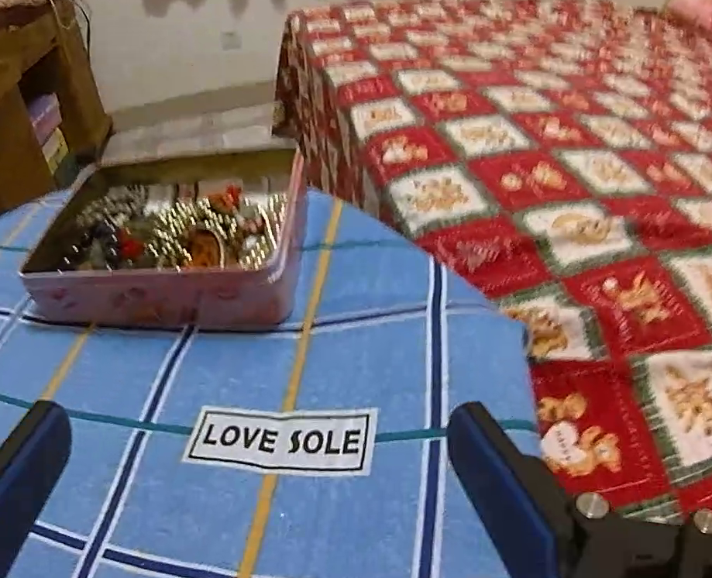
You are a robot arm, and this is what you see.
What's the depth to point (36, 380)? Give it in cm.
approximately 26.5 cm
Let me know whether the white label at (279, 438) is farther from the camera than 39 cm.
no
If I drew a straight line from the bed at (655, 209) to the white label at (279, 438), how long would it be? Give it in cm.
approximately 38.5 cm
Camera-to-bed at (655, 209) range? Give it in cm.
approximately 38.1 cm
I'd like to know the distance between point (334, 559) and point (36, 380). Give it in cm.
approximately 22.9 cm
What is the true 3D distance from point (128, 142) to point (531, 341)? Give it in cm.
approximately 213.5 cm
